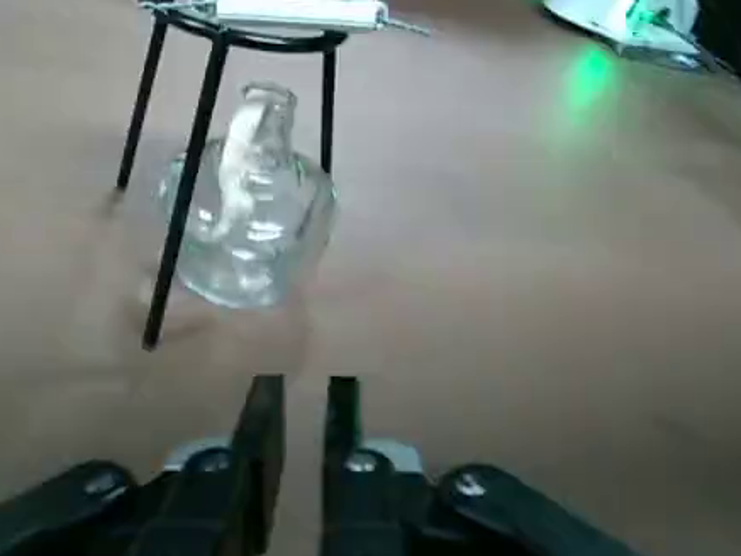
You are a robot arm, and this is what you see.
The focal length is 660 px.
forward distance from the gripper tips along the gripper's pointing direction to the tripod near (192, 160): 8.3 centimeters
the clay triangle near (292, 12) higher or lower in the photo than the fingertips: higher
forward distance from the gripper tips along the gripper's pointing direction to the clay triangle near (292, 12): 8.3 centimeters
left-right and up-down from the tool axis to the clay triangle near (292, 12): 1.1 centimeters left, 10.4 centimeters up
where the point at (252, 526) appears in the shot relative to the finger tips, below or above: below
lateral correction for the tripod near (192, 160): 4.7 centimeters left
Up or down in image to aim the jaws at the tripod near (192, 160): up
